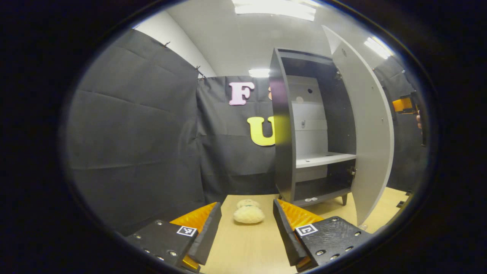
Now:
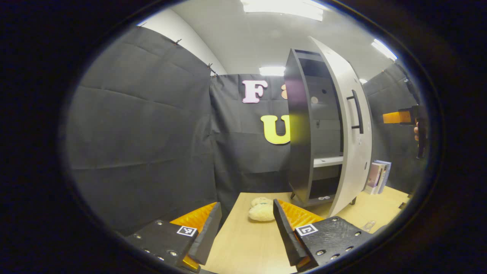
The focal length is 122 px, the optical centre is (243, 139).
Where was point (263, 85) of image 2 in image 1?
[249, 87]
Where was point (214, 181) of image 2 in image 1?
[201, 183]
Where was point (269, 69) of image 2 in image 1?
[258, 70]
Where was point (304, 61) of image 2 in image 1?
[289, 61]
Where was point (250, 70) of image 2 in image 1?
[238, 72]
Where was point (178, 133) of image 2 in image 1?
[164, 136]
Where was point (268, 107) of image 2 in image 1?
[255, 108]
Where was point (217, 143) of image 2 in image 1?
[203, 146]
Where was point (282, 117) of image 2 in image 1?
[269, 118]
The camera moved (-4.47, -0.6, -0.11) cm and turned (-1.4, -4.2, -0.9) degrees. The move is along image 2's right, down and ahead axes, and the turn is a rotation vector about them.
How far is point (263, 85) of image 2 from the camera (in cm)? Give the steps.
Same point in image 1: (249, 87)
Lens distortion: too large to triangulate
Depth by eye ≈ 118.3 cm
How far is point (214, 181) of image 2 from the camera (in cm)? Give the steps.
Same point in image 1: (201, 183)
Lens distortion: too large to triangulate
Depth by eye ≈ 102.4 cm
